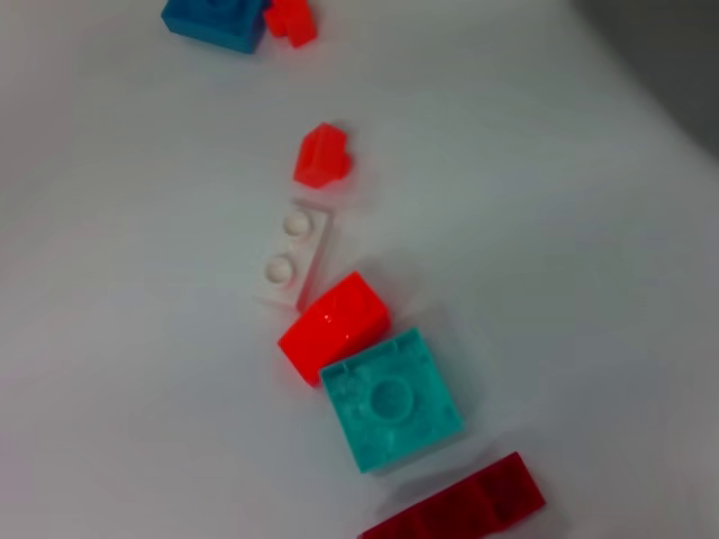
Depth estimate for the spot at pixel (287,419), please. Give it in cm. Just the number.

20.1

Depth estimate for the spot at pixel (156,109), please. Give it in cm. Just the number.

23.9

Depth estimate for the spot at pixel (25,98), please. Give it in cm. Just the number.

24.5

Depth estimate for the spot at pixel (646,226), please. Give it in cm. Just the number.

21.1

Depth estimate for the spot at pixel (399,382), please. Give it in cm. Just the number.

19.4

